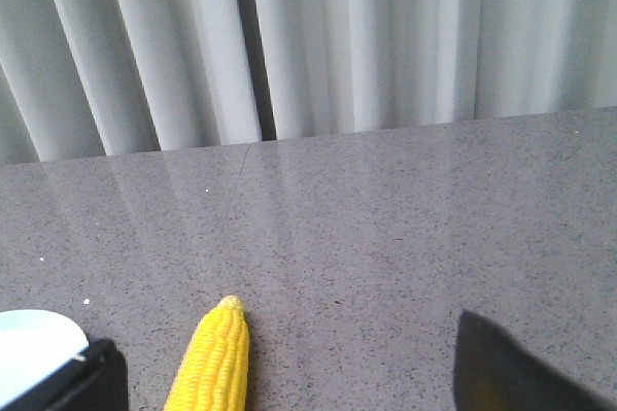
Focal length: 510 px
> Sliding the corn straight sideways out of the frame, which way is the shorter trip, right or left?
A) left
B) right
A) left
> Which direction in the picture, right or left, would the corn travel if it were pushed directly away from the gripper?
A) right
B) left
B) left
